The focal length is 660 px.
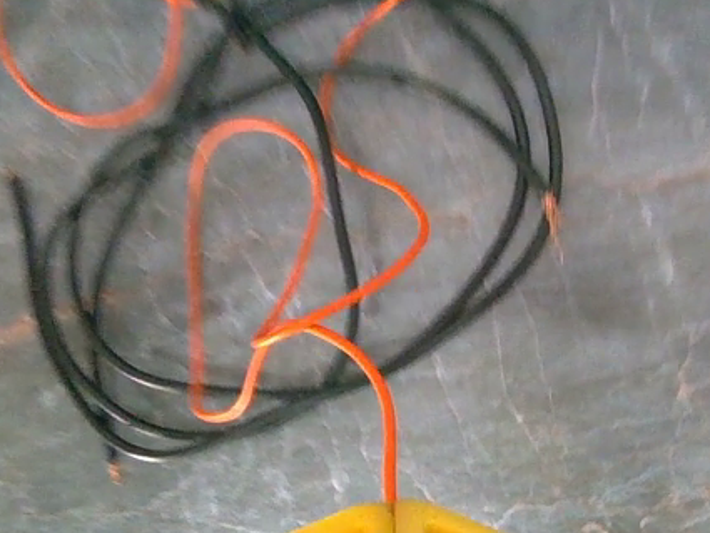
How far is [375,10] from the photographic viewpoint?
184 millimetres

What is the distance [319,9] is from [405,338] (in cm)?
9.7

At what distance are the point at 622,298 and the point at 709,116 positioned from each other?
4.9cm

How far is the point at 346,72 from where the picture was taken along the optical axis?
0.185 m

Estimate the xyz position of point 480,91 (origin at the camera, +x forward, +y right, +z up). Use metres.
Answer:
(0.174, 0.034, 0.047)

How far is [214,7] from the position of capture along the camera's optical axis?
0.196 meters

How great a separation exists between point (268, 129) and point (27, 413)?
122mm

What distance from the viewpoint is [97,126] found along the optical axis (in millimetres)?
212

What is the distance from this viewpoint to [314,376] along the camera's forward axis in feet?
0.609

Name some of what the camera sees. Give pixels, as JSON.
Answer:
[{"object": "black cable", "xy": [557, 159]}, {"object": "orange cable", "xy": [391, 450]}]

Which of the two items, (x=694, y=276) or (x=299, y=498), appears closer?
(x=694, y=276)

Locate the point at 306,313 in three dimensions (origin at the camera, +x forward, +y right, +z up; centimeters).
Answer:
(18.7, -1.4, -1.3)

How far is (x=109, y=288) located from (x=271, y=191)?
0.204ft

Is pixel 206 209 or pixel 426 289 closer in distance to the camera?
pixel 426 289

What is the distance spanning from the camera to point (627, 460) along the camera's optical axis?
0.158 metres

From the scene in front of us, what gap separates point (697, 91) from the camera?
15.6cm

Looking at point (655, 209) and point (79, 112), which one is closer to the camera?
point (655, 209)

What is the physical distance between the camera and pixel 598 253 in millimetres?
162
